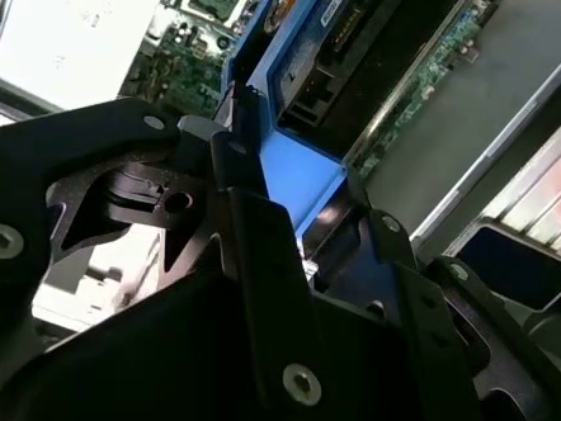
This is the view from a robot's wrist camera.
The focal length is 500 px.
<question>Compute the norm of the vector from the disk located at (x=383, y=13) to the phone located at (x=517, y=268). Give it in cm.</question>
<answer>56.7</answer>
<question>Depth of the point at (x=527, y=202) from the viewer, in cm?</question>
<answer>57.6</answer>
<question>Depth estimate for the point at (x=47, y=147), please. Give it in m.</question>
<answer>0.083</answer>
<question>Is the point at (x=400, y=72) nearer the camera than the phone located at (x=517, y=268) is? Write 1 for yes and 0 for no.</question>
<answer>1</answer>
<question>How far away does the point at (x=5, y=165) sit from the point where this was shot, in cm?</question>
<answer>7.6</answer>
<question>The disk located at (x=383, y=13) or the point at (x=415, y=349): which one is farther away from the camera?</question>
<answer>disk located at (x=383, y=13)</answer>
